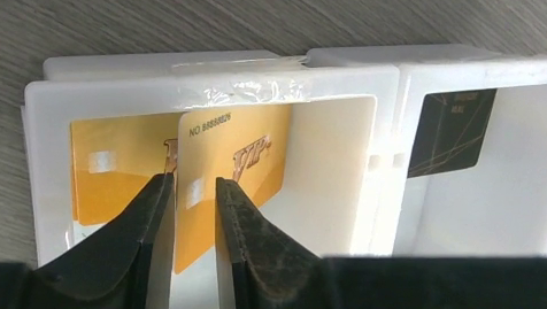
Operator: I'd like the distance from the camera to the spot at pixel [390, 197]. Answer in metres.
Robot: The spot at pixel [390, 197] sits about 0.193 m away.
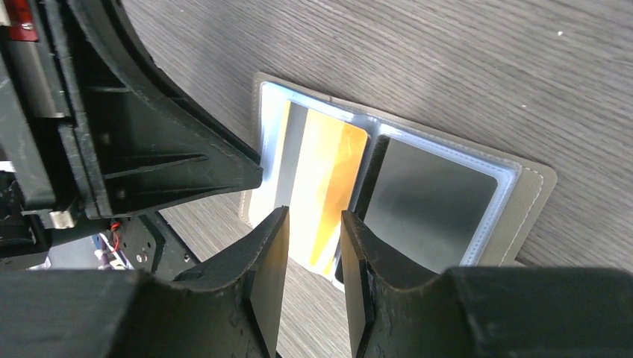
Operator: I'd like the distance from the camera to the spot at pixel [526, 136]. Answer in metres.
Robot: The spot at pixel [526, 136] sits about 0.123 m away.
